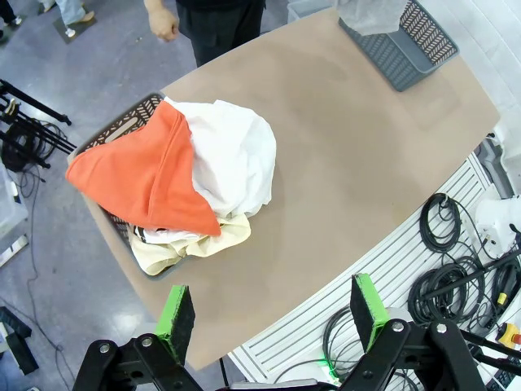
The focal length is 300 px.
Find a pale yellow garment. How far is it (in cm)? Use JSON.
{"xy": [155, 257], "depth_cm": 46.7}
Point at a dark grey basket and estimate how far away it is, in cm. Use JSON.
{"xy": [408, 67], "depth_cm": 60.7}
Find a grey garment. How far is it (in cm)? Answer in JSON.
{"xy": [214, 32], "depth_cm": 89.8}
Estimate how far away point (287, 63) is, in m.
0.70
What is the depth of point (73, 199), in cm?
144.9
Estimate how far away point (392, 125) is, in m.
0.69
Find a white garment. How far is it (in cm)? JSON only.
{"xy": [234, 144], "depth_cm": 49.7}
